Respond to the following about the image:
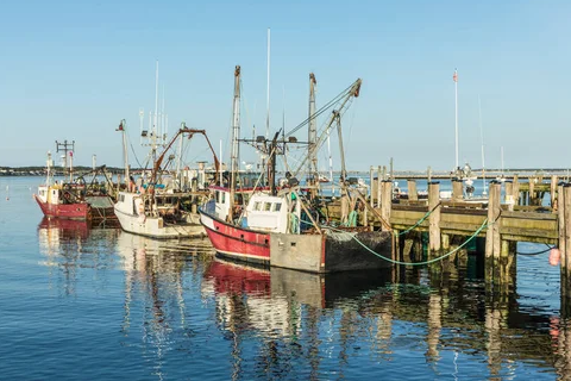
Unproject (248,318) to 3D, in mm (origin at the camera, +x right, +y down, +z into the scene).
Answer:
(-1590, 5427, 29249)

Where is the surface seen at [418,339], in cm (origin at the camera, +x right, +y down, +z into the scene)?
(481, 541, 2496)

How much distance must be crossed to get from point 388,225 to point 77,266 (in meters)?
20.9

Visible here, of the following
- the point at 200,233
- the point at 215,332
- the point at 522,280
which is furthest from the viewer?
the point at 200,233

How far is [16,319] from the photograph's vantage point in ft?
94.8

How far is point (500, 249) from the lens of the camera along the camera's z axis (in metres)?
33.0

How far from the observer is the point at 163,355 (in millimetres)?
23109

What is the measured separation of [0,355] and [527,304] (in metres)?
22.2

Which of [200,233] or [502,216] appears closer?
[502,216]

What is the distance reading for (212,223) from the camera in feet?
158

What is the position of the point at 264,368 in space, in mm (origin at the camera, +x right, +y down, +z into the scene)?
(-654, 5585, 21618)

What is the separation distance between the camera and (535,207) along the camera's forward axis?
3953 centimetres

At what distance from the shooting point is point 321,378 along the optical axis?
812 inches

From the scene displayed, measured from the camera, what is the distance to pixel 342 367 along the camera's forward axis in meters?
21.7

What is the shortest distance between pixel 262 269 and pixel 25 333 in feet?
61.4

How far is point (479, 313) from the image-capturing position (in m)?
29.4

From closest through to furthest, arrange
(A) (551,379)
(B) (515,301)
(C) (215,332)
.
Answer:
(A) (551,379) < (C) (215,332) < (B) (515,301)

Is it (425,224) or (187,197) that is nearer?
(425,224)

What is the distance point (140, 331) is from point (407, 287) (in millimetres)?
15267

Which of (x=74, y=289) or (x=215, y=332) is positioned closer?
(x=215, y=332)

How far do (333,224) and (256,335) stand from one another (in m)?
19.6

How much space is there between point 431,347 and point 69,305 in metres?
17.2

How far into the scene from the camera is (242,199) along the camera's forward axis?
2074 inches
